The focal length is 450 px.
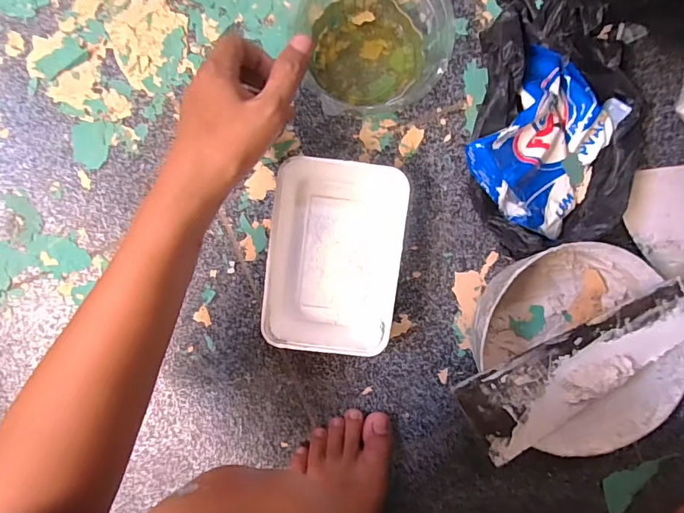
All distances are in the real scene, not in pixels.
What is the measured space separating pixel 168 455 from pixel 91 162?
0.985 ft

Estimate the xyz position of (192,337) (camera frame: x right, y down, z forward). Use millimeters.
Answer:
(-149, 80, 440)

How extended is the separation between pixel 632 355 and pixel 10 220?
0.577 meters

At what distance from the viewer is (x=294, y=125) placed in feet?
1.388

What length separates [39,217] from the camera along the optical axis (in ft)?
1.382

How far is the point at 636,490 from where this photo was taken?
480 millimetres

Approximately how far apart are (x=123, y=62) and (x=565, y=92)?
407 millimetres

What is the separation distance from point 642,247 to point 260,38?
1.377 ft

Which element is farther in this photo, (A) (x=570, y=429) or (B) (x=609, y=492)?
(B) (x=609, y=492)

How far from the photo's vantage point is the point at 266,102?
0.288 metres

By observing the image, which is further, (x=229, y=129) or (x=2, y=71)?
(x=2, y=71)

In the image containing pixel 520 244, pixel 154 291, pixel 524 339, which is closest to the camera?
pixel 154 291

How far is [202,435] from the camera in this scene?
17.74 inches

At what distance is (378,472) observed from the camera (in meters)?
0.437

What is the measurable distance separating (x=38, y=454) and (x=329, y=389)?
260mm

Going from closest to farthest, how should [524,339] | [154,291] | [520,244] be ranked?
1. [154,291]
2. [520,244]
3. [524,339]

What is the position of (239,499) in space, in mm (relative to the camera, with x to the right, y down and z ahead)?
(-34, 80, 147)

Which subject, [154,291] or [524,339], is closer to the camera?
[154,291]

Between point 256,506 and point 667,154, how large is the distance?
19.42 inches

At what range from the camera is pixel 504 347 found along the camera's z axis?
1.479 feet

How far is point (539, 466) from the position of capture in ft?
1.556

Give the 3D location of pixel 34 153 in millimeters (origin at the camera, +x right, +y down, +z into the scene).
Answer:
(-292, -97, 417)

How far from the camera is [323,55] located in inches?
16.07
